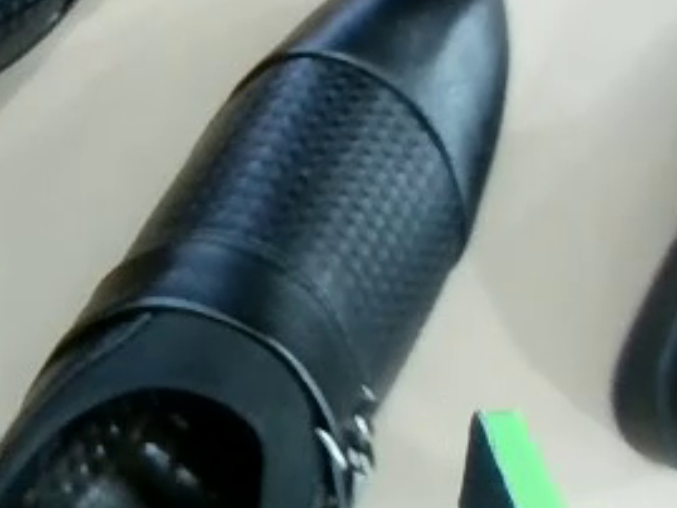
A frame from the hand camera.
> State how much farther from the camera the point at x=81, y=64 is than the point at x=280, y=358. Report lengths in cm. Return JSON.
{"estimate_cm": 7.9}
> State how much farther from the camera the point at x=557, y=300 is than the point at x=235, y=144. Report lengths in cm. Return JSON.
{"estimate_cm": 7.4}
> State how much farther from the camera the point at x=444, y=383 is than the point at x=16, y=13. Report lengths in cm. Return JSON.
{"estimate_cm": 6.7}
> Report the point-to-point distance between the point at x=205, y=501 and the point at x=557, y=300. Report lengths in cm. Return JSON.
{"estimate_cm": 15.9}
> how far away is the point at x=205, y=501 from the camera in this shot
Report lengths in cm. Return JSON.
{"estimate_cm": 19.1}
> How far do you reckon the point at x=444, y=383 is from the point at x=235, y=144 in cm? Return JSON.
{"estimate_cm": 11.0}
